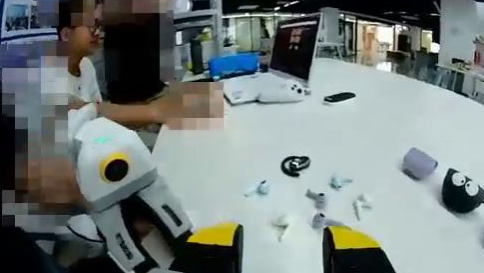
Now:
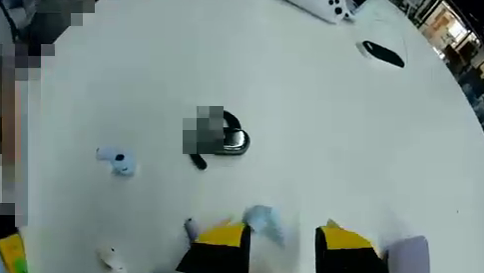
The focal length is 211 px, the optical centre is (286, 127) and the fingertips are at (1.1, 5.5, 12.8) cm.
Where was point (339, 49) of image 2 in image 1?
[315, 110]
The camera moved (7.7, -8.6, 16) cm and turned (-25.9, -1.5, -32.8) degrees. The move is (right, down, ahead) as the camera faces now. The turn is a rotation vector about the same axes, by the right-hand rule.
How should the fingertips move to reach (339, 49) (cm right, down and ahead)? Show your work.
Match in image 1: (315, 110)
Lens distortion: too large to triangulate
Estimated depth: about 30.2 cm
Right of the camera: about 8.1 cm
Down from the camera: about -11.9 cm
Offset = (right, down, depth) - fingertips = (8.1, -11.9, 30.2) - (1.1, 5.5, 12.8) = (7.0, -17.4, 17.4) cm
If I closed now, would that point be between the fingertips? no
